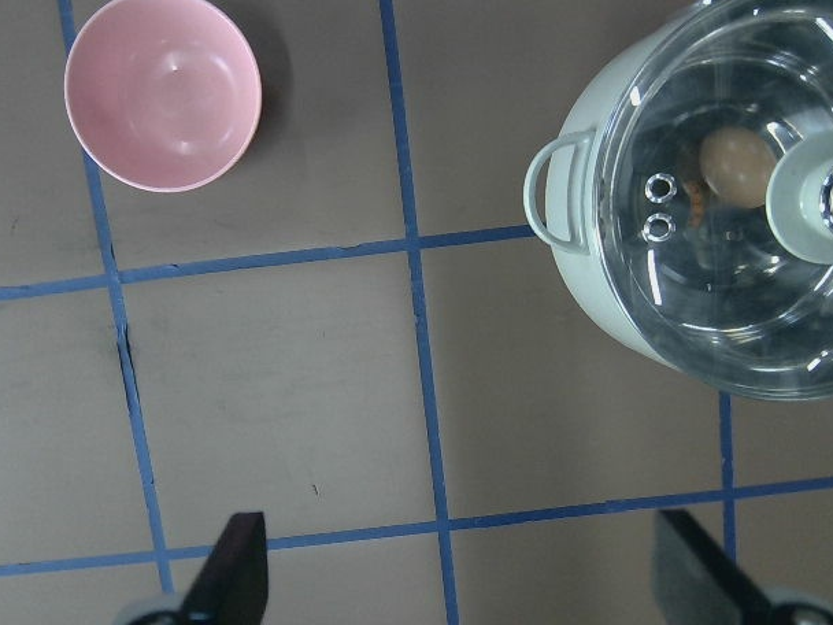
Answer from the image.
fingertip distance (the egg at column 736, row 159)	355 mm
